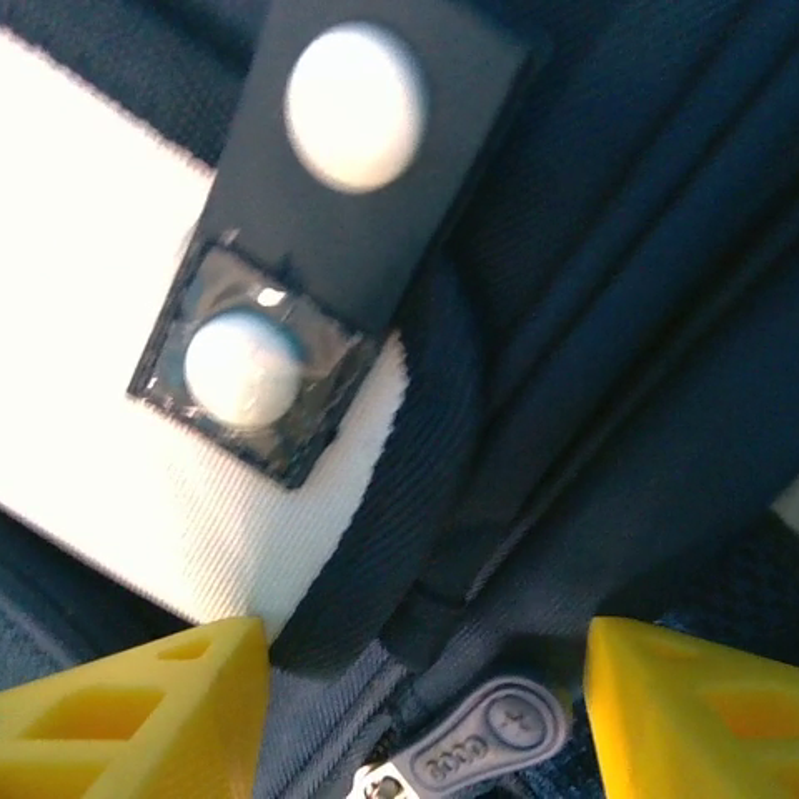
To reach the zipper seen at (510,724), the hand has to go right.
